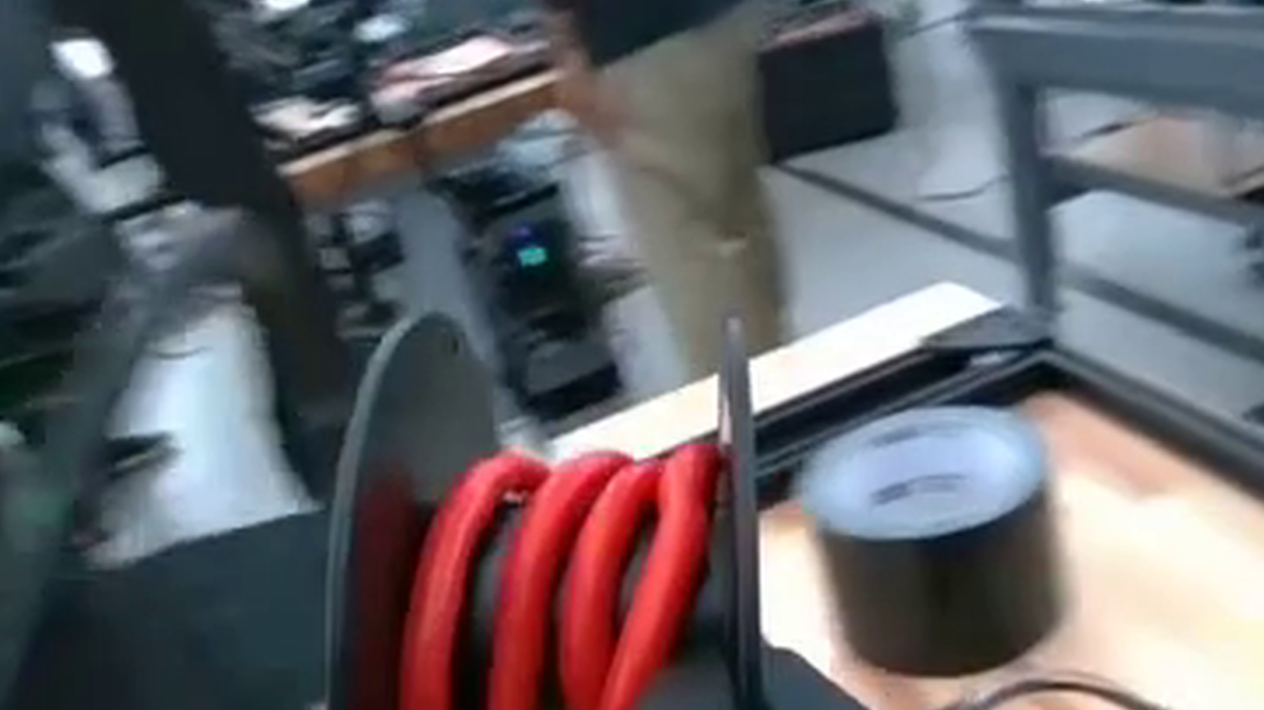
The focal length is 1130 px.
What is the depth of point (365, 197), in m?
2.05
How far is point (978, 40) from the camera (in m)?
1.91
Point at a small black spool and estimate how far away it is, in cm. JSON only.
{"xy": [926, 501], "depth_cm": 46.4}
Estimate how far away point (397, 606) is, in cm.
11.1
